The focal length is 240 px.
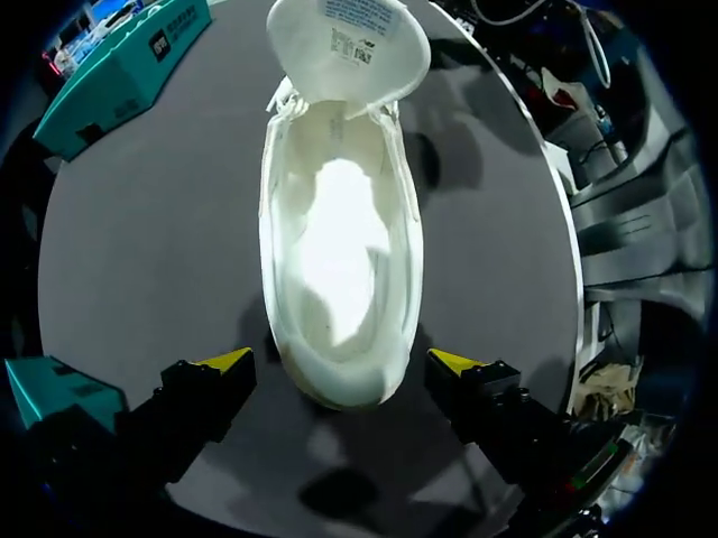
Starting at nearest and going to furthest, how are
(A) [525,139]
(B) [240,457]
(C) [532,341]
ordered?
(B) [240,457]
(C) [532,341]
(A) [525,139]

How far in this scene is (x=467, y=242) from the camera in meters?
0.211

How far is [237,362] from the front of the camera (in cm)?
8.6

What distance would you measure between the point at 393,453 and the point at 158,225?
0.329 m

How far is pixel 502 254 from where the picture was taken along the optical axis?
0.704ft

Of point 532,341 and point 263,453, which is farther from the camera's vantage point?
point 532,341

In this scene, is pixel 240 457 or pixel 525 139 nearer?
pixel 240 457

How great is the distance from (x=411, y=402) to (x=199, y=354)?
0.647 feet

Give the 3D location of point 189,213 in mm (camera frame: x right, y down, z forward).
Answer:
(-158, -54, 188)

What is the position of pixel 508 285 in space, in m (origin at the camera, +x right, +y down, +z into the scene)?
(0.166, 0.018, 0.211)

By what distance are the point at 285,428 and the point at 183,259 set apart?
0.182 m

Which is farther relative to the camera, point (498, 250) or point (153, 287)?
point (498, 250)

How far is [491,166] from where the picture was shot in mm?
230

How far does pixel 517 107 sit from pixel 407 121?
0.856 feet

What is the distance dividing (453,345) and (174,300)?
0.264 m

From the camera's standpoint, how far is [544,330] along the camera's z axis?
8.30 inches

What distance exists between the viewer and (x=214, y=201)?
0.193 metres

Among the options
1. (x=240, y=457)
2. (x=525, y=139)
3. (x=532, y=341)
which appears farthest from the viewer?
(x=525, y=139)

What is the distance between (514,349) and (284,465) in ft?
0.876

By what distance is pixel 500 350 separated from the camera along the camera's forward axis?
0.660 feet

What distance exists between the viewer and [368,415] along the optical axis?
181 millimetres

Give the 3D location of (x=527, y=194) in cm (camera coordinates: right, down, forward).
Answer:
(22.7, -9.5, 23.3)

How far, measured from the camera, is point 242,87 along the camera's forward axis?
0.214 m
